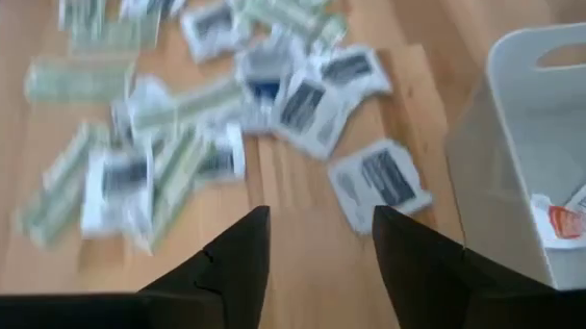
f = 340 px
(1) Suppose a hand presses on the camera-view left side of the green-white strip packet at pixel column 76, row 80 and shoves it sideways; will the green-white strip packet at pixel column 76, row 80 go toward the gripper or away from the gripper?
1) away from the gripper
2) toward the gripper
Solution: 2
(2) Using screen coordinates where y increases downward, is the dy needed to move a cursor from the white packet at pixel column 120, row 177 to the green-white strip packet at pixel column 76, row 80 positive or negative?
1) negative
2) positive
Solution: 1
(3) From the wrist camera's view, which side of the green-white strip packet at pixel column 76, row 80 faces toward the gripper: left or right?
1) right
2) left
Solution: 1
